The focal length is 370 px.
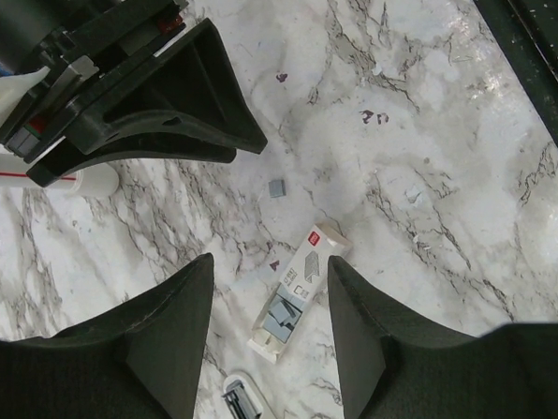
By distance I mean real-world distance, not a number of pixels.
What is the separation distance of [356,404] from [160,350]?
50mm

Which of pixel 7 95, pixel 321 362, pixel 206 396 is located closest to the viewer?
pixel 7 95

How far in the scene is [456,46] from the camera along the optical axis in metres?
0.246

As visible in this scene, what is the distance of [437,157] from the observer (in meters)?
0.249

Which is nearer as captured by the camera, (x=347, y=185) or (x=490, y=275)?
(x=490, y=275)

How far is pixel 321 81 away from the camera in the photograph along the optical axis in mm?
286

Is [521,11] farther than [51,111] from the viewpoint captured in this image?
Yes

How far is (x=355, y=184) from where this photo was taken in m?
0.273

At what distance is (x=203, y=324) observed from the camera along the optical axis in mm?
129

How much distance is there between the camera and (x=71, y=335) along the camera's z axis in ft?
0.240

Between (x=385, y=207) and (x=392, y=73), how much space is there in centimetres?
9.6

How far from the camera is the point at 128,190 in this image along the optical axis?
37.0 centimetres

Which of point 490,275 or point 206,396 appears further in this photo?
point 206,396

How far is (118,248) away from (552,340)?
39.2cm

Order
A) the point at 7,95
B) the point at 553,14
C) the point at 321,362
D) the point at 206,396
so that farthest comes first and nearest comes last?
the point at 206,396 > the point at 321,362 > the point at 553,14 > the point at 7,95

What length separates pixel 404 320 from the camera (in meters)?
0.082

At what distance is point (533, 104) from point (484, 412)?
0.821 ft

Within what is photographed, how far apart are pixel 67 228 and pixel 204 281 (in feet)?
1.135

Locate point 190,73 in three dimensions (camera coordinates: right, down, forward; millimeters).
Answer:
(-46, -71, 195)

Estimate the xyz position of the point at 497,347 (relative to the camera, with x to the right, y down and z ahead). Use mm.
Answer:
(22, 14, 35)

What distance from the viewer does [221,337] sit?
32.1cm

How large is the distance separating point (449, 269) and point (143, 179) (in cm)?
28.3

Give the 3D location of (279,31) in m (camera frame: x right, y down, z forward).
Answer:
(0.001, -0.145, 0.302)
